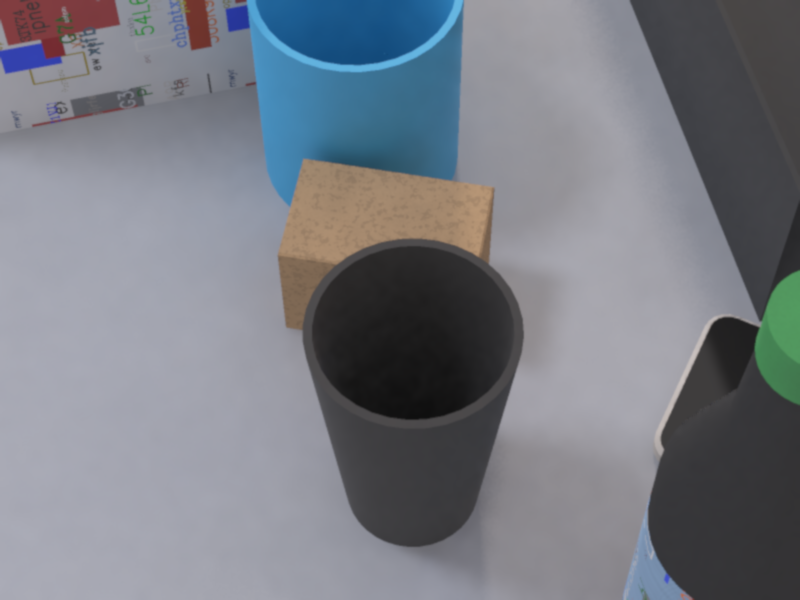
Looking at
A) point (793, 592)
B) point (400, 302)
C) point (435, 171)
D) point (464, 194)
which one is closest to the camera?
point (793, 592)

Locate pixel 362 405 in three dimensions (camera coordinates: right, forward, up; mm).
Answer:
(-13, 629, -38)

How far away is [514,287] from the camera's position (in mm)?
694

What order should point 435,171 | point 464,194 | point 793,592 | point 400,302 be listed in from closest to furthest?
1. point 793,592
2. point 400,302
3. point 464,194
4. point 435,171

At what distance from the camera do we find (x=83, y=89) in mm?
724

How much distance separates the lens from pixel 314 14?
2.311 ft

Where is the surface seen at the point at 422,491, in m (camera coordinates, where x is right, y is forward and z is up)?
(0.008, 0.584, -0.064)

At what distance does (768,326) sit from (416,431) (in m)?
0.150

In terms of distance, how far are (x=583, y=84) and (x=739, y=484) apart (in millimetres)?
320

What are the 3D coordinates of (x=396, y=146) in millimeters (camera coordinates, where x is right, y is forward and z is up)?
(-1, 664, 58)

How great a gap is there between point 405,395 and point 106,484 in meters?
0.116

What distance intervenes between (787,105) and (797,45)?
0.111 ft

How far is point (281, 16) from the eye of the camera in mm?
689

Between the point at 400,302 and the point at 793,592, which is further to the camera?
the point at 400,302

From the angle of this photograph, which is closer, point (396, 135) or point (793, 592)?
point (793, 592)

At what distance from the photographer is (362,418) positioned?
0.537 metres

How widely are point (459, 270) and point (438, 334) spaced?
39 millimetres

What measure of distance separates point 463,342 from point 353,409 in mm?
76

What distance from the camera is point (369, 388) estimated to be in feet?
2.052

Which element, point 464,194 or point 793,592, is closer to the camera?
point 793,592

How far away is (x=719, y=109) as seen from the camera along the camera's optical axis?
0.681m

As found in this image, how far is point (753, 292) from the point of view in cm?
68.5

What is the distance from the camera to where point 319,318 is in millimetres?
563
